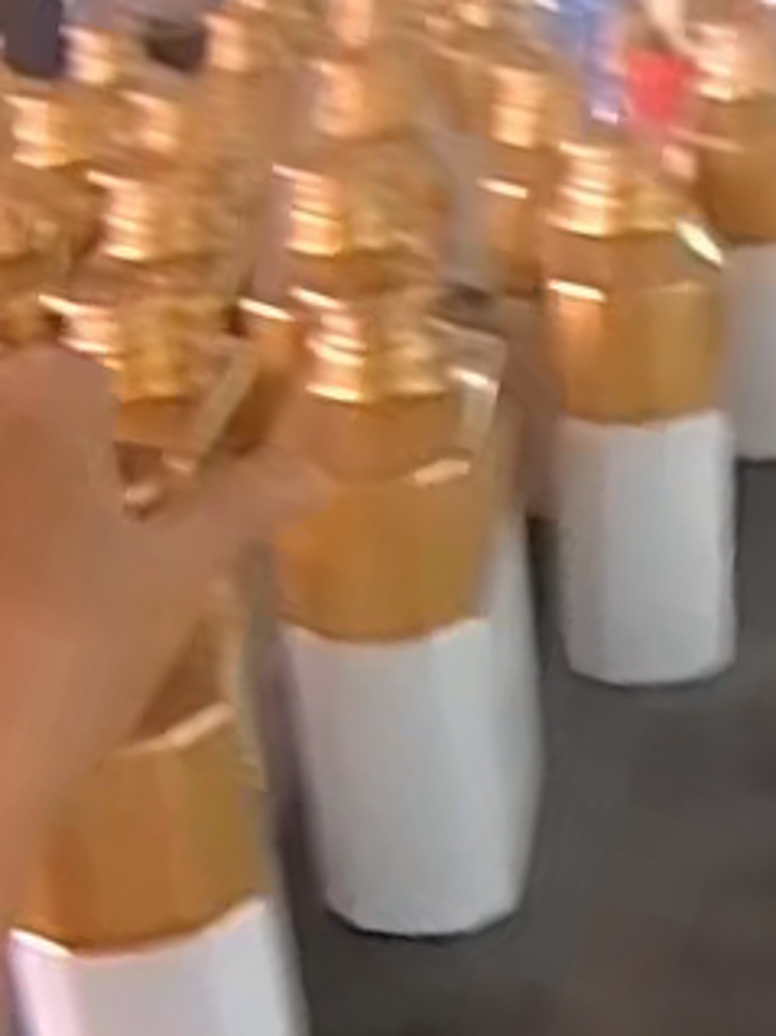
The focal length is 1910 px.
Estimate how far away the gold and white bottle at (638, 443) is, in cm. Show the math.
Opposite edges: (627, 142), (651, 687)
Real size ≈ 17.4 cm
Size in pixels = √((651 − 627)² + (687 − 142)²) = 546 px
Distance from the camera = focal length × real size / size in pixels = 1910 × 17.4 / 546 = 60.9 cm
